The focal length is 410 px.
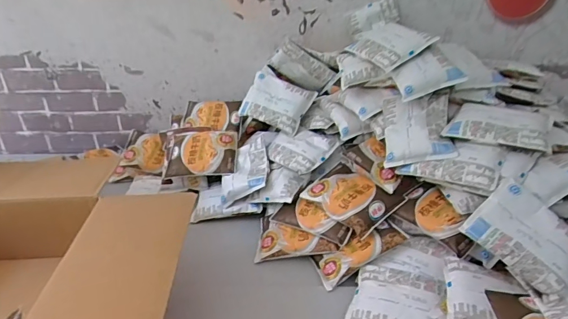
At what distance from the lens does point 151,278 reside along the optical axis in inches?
16.83

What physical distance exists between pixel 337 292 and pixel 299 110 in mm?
330

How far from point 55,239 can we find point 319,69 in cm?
50.7

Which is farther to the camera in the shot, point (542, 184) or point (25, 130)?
point (25, 130)

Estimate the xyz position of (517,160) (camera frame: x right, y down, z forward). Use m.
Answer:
(0.302, 0.001, 0.530)

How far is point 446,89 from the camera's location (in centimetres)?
60.9

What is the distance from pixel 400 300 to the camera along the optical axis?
1.638 feet

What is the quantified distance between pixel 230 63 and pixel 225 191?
0.29 m

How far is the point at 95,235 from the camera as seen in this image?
0.49 meters

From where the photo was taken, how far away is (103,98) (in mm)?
884

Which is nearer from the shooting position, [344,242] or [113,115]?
[344,242]

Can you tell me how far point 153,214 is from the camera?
1.699 feet

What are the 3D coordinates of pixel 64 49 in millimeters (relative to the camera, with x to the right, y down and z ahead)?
(-446, -225, 835)

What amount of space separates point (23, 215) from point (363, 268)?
0.48 meters

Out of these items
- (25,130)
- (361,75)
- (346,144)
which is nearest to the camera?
(361,75)

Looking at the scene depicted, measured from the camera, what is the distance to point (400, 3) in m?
0.76

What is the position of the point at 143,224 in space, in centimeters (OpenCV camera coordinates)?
(-17.3, 8.0, 50.4)

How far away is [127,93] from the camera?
875mm

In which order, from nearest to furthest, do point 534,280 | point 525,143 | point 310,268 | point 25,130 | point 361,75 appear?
1. point 534,280
2. point 525,143
3. point 310,268
4. point 361,75
5. point 25,130

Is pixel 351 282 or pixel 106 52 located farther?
pixel 106 52

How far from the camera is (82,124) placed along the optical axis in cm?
91.2

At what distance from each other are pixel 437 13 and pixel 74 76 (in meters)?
0.74

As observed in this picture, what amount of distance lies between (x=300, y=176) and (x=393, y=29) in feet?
0.92
